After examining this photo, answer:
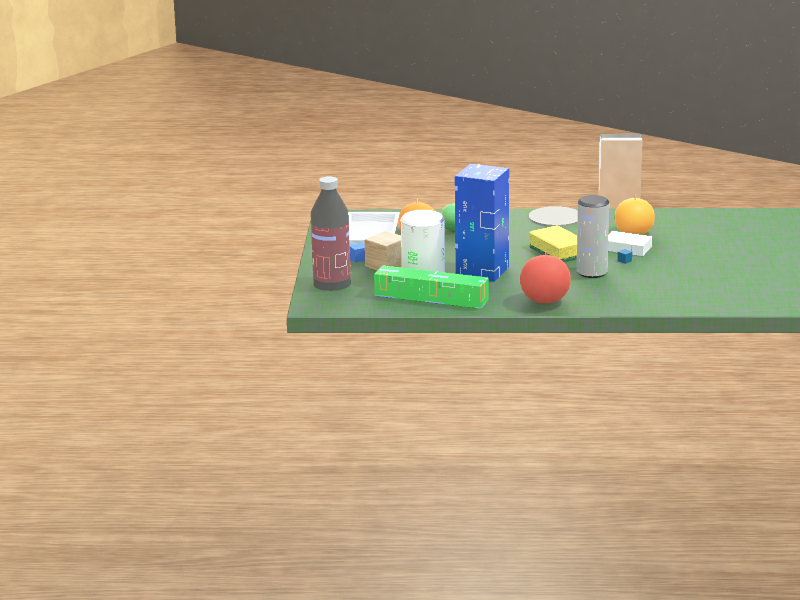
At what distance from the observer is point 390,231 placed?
346.1 cm

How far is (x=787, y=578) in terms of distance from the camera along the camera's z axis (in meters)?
3.583

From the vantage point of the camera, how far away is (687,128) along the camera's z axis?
6.003 m

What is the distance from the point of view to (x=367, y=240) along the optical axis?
3.285 m

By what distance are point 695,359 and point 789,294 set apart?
1.353 metres

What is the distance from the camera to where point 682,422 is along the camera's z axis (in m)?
4.197

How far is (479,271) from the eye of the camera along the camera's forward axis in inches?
127.51

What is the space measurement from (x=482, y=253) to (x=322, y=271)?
0.894ft

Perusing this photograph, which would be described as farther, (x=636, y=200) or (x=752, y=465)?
(x=752, y=465)

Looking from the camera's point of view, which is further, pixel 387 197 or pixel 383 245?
pixel 387 197

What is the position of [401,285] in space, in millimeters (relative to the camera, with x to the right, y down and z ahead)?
(2, -24, 3162)

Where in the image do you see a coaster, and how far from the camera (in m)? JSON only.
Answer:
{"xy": [554, 216], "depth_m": 3.515}

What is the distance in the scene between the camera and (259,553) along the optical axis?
3.706 metres

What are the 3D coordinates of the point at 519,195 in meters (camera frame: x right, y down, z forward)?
(0.351, -0.307, 5.594)

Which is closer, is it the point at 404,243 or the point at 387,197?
the point at 404,243

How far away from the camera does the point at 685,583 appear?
357.4 cm

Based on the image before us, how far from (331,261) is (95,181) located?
2.730 m

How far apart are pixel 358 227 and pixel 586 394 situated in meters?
1.050

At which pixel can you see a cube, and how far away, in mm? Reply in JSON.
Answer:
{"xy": [383, 250], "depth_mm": 3265}
